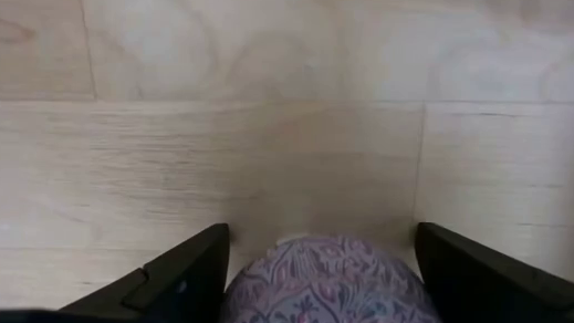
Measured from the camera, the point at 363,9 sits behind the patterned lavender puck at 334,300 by 23mm.
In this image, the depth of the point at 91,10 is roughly 98mm.
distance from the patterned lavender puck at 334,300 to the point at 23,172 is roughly 100mm
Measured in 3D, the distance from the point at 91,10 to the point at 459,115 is 107mm.
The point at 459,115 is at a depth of 105mm.
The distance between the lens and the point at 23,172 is 108mm.
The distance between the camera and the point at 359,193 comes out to 110mm.
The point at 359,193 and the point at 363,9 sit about 52mm from each other.
